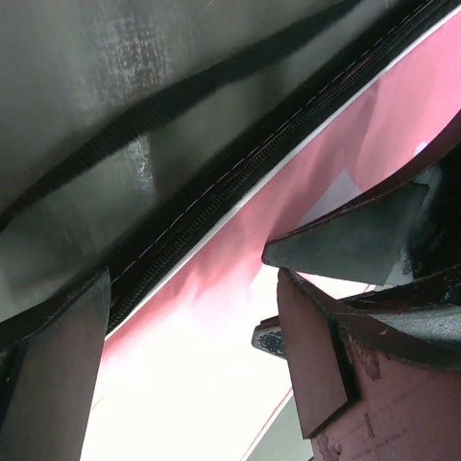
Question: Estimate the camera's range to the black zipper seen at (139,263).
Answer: 0.161 m

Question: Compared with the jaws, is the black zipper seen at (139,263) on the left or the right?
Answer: Left

